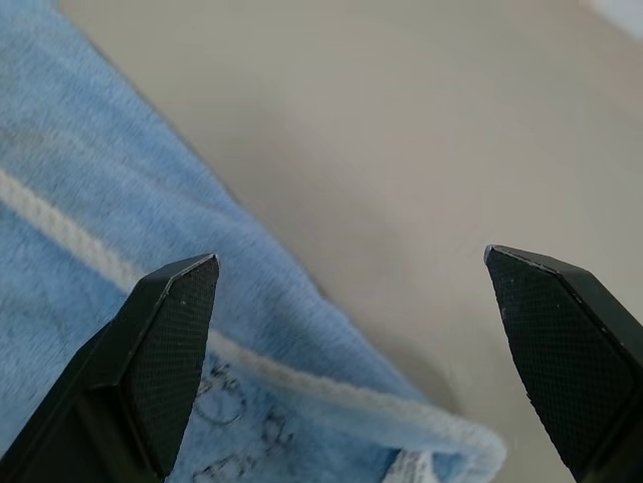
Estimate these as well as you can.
The depth of the spot at pixel column 20, row 331 is 11.4 cm.
Looking through the camera, the spot at pixel column 604, row 463 is about 6.3 cm away.
In the depth comparison of the spot at pixel column 273, row 407 and the spot at pixel column 57, row 76, the closer one is the spot at pixel column 273, row 407.
The spot at pixel column 53, row 49 has a depth from the camera of 16.2 cm.
The distance from the camera to the spot at pixel column 571, row 350 is 7.0 cm.
The picture puts the spot at pixel column 193, row 369 at a depth of 8.5 cm.
The straight-line distance between the spot at pixel column 604, row 463 and the spot at pixel column 53, row 49 is 21.7 cm.
